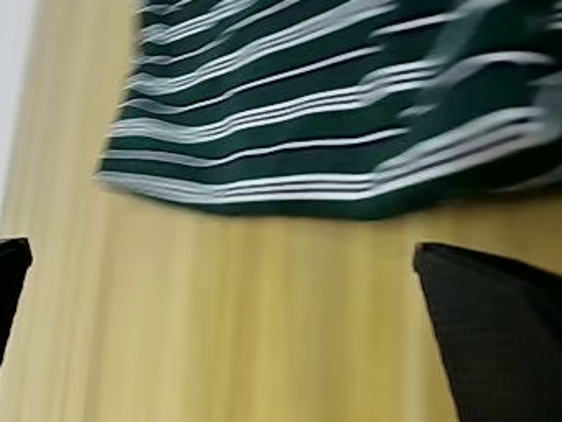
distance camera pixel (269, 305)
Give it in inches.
Somewhere near 8.6 in.
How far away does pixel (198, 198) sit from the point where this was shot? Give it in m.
About 0.266 m from the camera.
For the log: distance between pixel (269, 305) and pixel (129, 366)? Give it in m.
Best guess: 0.141 m.
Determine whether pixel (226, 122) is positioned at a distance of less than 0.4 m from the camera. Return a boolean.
true
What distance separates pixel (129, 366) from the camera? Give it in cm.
Its depth is about 30.8 cm.
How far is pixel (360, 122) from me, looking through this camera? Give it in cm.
19.8 cm from the camera.
